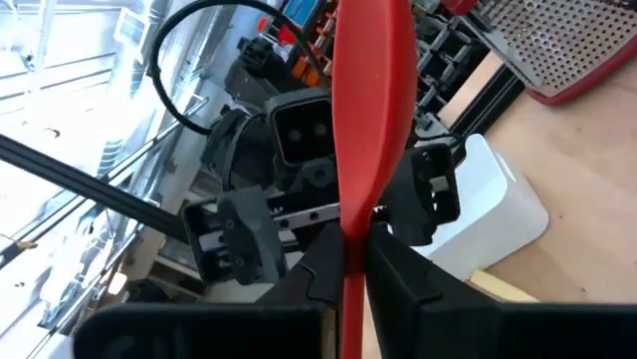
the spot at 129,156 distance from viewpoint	4.578 m
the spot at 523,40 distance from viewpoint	0.388 m
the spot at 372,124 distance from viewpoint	0.086 m
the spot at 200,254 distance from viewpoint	0.207 m
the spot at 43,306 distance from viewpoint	4.072 m
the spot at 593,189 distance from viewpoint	0.340 m
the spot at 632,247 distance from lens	0.287 m
